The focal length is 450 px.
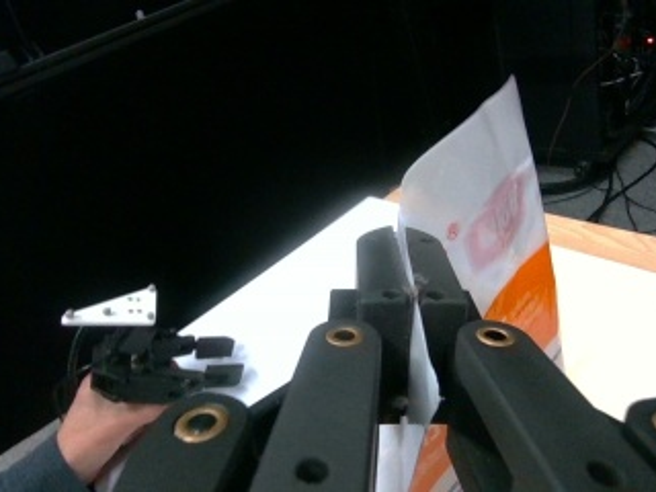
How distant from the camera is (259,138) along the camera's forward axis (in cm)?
128.4

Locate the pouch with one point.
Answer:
[490,220]

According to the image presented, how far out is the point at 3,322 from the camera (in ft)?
3.440

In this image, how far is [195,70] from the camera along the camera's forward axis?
3.730 feet

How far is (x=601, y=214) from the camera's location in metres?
1.436

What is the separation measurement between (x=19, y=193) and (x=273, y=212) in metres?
0.634

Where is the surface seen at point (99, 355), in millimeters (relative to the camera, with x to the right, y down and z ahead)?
(-213, 103, 423)

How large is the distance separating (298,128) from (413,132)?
0.494 meters

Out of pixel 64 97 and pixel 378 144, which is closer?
pixel 64 97

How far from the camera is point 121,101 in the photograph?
1069mm

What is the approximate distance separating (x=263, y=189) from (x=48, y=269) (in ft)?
1.906

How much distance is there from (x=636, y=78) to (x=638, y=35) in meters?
0.157

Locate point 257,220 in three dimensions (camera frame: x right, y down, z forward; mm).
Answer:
(-210, -77, 1350)

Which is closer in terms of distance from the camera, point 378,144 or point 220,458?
point 220,458

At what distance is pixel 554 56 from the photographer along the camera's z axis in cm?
142.3

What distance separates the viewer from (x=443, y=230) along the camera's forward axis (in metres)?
0.128

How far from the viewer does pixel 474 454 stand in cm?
7.0

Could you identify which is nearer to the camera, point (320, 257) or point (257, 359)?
point (257, 359)
